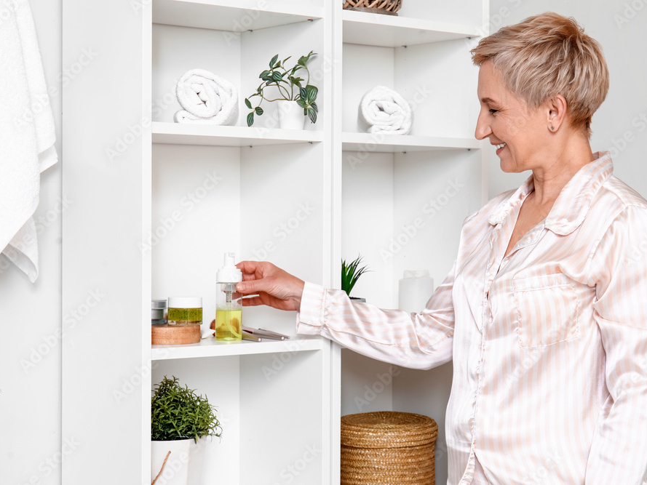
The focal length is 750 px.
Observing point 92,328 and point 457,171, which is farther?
point 457,171

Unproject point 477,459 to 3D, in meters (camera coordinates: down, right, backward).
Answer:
(0.39, 0.27, -1.34)

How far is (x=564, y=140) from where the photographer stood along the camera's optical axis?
1345 millimetres

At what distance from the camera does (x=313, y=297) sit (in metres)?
1.48

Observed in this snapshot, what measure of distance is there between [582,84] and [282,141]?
584mm

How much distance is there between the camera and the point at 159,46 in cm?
168

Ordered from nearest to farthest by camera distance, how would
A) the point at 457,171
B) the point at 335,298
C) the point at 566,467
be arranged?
1. the point at 566,467
2. the point at 335,298
3. the point at 457,171

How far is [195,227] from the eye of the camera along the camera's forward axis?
1735mm

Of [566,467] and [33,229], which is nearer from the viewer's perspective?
[566,467]

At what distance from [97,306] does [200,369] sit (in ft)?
1.13

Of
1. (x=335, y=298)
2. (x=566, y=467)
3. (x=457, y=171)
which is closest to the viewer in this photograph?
(x=566, y=467)

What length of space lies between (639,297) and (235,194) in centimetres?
94

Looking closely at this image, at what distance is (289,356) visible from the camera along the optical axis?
1575 millimetres

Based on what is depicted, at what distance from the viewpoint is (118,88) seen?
1407 mm

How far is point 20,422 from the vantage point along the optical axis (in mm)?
1634

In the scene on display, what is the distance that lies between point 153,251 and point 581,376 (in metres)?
0.94

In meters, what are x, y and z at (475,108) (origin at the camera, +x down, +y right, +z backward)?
(-0.31, 0.35, -1.75)

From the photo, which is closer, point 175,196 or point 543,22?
point 543,22

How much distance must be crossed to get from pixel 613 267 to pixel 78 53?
112cm

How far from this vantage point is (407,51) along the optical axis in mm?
1940

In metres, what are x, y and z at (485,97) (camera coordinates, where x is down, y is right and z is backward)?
(-0.27, 0.30, -1.38)

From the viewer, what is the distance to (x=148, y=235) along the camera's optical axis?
1.31 metres

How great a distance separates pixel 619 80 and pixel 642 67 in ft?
0.21
